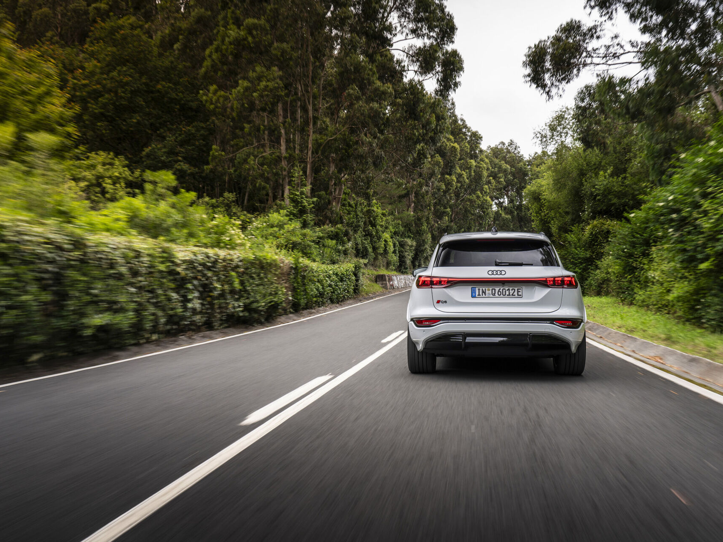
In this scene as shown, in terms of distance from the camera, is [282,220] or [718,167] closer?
[718,167]

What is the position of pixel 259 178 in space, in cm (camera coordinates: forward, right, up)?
(3216, -630, 575)

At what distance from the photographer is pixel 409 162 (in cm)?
3685

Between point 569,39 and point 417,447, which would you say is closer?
point 417,447

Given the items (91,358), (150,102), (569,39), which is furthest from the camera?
(150,102)

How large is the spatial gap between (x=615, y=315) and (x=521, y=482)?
11524 millimetres

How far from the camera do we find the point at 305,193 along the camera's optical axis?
28048 mm

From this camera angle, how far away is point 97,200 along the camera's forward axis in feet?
56.2

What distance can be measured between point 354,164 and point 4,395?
28.0 m

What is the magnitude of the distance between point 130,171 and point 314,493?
31.9 meters

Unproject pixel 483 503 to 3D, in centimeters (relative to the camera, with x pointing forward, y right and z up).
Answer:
(270, 64, -122)

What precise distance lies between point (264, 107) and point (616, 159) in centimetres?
1948

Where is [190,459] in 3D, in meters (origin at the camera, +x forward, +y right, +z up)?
(3.41, -1.12, -1.23)

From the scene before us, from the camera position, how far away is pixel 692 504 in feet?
8.76

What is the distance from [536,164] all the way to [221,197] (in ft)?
182

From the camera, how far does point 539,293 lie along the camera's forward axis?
571cm

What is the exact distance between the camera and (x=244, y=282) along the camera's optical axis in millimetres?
13083

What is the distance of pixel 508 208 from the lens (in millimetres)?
77397

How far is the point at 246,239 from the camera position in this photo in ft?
52.9

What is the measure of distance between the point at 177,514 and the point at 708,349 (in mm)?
7303

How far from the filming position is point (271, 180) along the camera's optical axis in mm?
32019

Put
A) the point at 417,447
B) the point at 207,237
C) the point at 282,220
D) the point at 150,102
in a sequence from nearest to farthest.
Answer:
1. the point at 417,447
2. the point at 207,237
3. the point at 282,220
4. the point at 150,102

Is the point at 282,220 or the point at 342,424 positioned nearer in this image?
the point at 342,424
